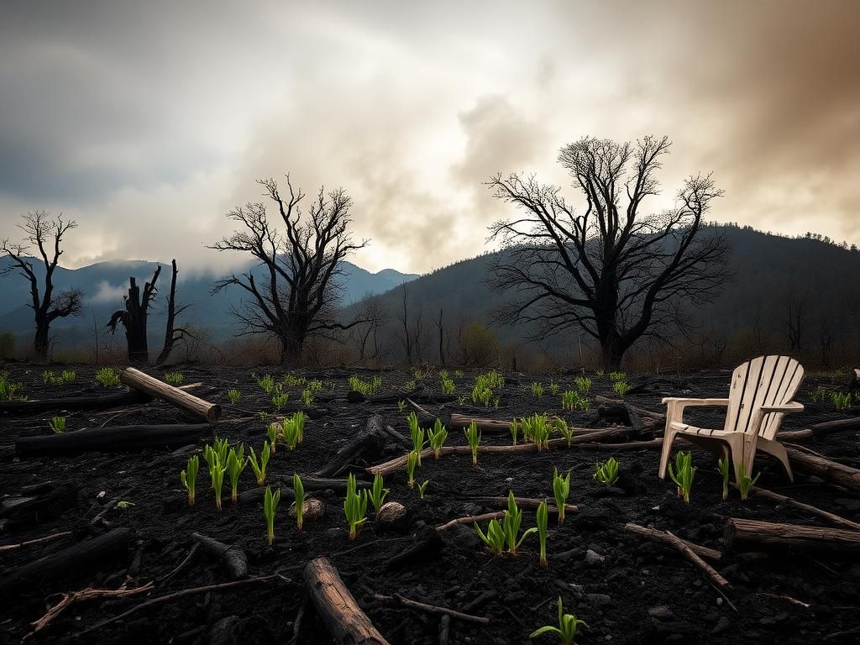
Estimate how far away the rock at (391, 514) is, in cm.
268.0
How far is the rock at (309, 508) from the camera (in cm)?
282.4
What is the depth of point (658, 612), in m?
1.841
